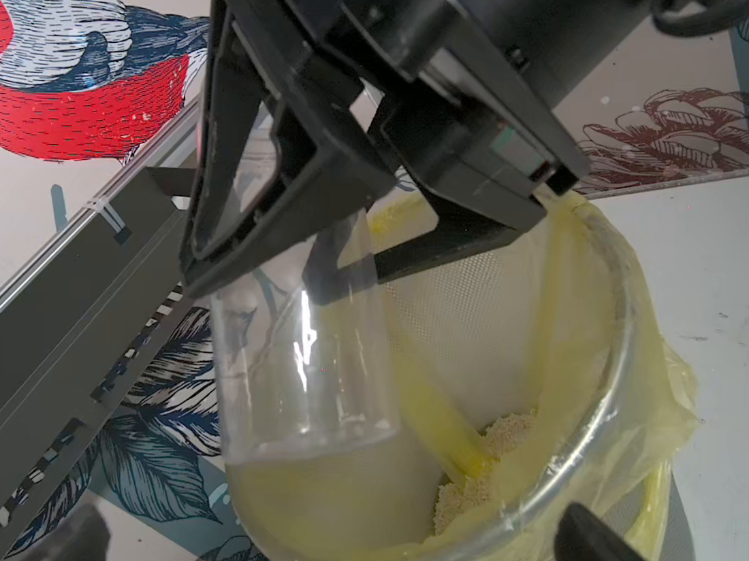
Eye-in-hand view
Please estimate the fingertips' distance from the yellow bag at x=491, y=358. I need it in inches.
approx. 15.1in
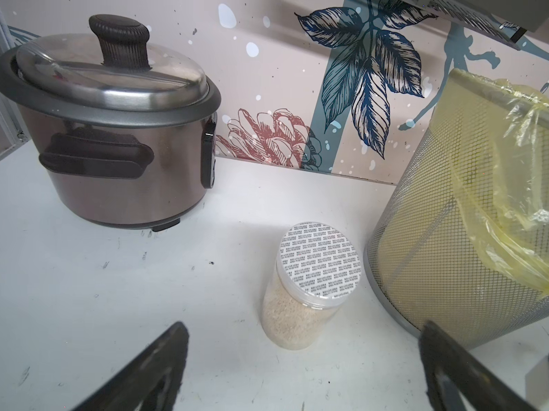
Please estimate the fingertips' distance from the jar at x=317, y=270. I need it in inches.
approx. 4.6in
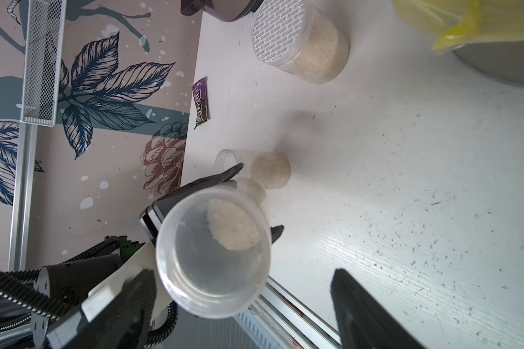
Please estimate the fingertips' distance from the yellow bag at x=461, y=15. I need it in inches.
approx. 6.3in
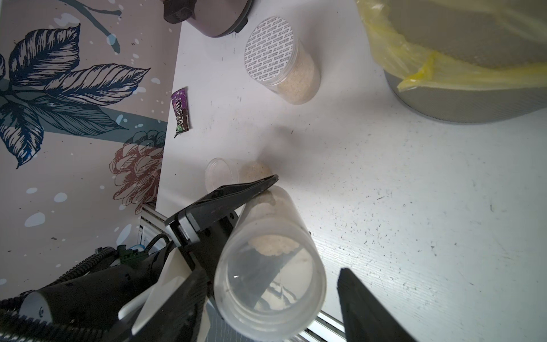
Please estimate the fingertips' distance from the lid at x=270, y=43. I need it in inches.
approx. 10.9in
